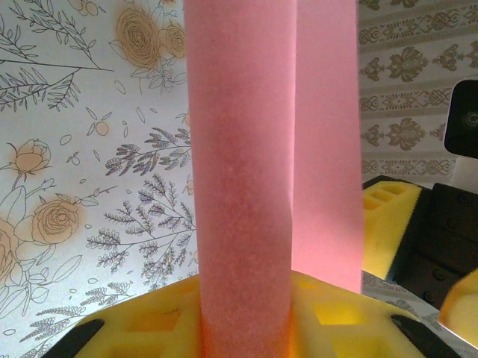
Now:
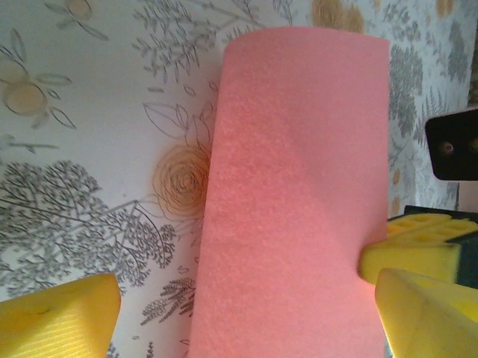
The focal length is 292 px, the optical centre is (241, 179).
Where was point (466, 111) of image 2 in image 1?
moved
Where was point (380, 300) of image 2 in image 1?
on the gripper
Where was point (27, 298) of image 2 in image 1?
on the gripper
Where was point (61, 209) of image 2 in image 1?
out of view
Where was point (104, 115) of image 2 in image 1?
out of view
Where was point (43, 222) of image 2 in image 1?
out of view
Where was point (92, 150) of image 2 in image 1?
out of view
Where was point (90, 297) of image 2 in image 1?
on the gripper
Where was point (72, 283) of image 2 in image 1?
on the gripper
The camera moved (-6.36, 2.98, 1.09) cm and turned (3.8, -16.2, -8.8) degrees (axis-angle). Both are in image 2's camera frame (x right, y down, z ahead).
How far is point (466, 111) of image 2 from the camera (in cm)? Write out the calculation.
Same point in image 1: it moved, so can't triangulate
Estimated depth ≈ 16.0 cm
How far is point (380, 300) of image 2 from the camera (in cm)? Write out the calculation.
Same point in image 1: it moves with the camera, so can't triangulate
Estimated depth ≈ 9.1 cm
